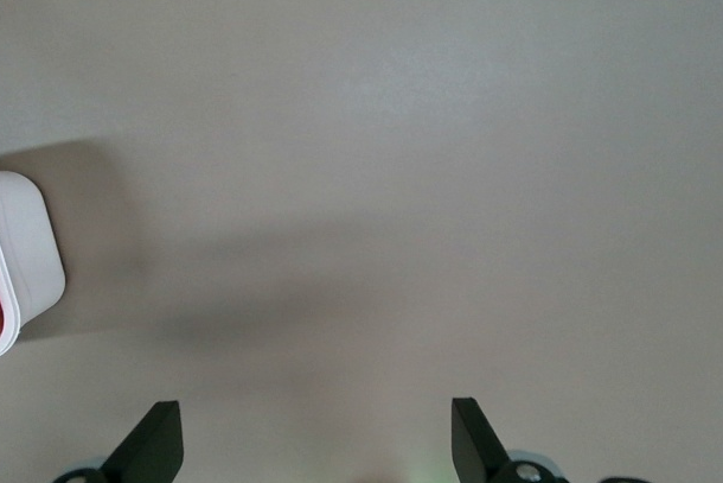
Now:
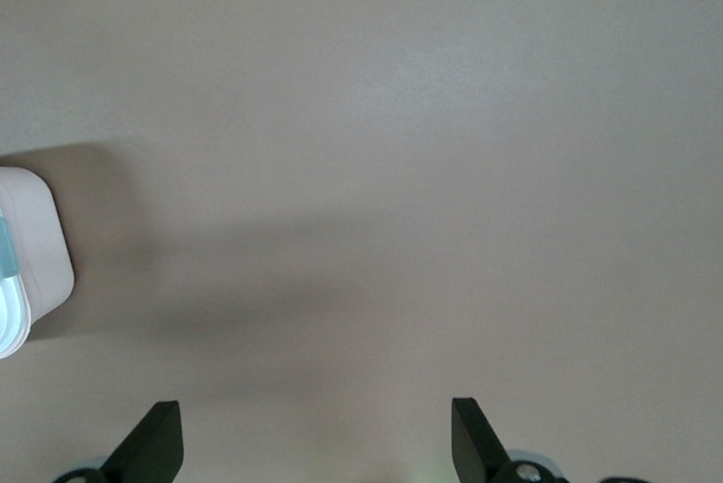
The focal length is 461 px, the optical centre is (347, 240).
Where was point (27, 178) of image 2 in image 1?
[17, 182]
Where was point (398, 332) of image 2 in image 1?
[390, 328]
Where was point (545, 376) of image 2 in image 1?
[537, 369]
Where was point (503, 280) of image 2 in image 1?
[492, 273]
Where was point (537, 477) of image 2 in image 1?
on the gripper
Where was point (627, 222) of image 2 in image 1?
[615, 213]
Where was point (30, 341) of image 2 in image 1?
[20, 342]
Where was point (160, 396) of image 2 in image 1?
[159, 397]
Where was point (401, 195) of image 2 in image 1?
[389, 190]
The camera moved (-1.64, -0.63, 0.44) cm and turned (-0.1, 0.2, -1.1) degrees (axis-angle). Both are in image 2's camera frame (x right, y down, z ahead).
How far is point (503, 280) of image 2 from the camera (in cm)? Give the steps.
In image 1: (492, 273)
Lens distortion: small
With the camera's turn undone = (492, 273) rotated by (0.1, -0.2, 1.1) degrees = (490, 275)
Disparity in x = 490 - 503 = -13 px
Pixels from centre = 490 - 347 = 143 px
Depth = (focal length * move right - pixels from centre * move ahead) / disparity = (461 * (-1.64) - 143 * 0.44) / (-13) = (-756.04 - 62.92) / (-13) = -818.96 / (-13) = 63.0 cm
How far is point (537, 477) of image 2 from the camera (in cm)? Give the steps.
In image 1: it moves with the camera, so can't triangulate
Depth by eye ~ 10.1 cm
